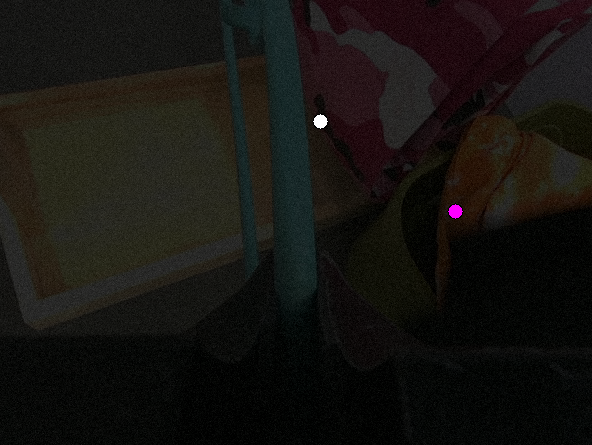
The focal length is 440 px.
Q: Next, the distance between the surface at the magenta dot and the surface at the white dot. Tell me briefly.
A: Around 0.173 m, point to point.
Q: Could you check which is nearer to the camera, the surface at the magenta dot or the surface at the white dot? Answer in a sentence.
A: The surface at the magenta dot is nearer the lens.
